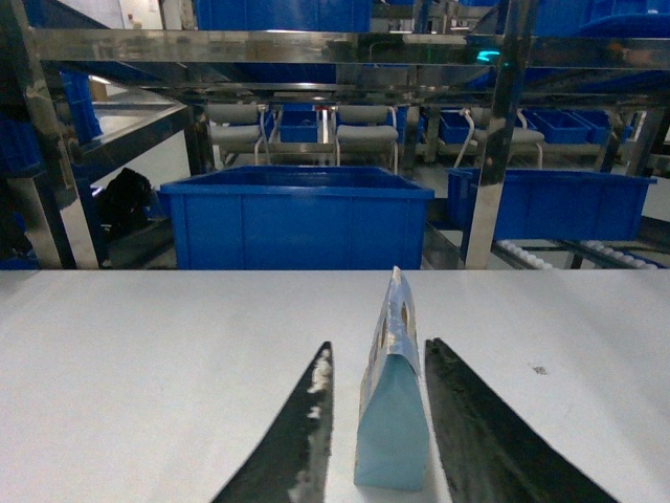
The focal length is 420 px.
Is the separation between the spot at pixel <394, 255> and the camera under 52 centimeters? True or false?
false
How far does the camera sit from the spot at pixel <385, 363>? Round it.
29 centimeters
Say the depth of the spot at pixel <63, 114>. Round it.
61 centimeters
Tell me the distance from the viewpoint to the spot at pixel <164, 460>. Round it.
37 centimeters
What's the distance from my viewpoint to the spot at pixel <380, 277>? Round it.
67 centimeters
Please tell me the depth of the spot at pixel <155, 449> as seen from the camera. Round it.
38 centimeters
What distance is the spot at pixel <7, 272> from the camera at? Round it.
67 centimeters
